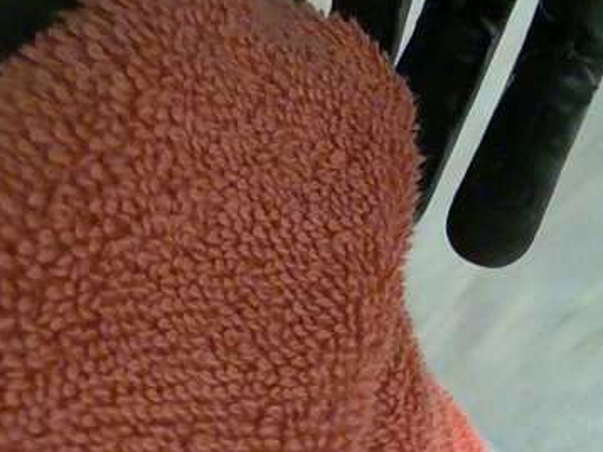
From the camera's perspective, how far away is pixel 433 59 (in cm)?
12.7

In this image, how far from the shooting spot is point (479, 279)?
0.692 m

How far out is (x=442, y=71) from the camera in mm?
127

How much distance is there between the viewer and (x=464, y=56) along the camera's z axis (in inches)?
5.02

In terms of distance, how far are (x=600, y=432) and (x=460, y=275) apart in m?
0.200

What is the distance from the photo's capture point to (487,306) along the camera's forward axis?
688 millimetres

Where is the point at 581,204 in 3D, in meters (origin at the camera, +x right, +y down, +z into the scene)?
(0.263, -0.020, 0.629)

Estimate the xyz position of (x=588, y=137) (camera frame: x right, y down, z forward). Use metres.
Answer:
(0.267, -0.082, 0.625)

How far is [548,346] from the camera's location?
2.123ft

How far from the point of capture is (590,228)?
624 millimetres

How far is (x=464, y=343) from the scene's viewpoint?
24.67 inches

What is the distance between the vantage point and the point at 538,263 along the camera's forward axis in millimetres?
655

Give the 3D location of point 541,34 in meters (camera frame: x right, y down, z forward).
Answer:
(0.041, -0.033, 0.116)
